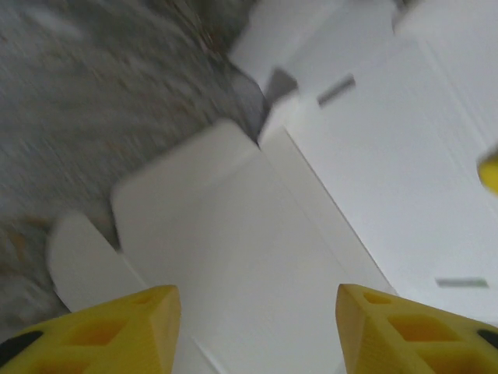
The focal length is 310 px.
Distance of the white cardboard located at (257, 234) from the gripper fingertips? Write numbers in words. fifteen centimetres
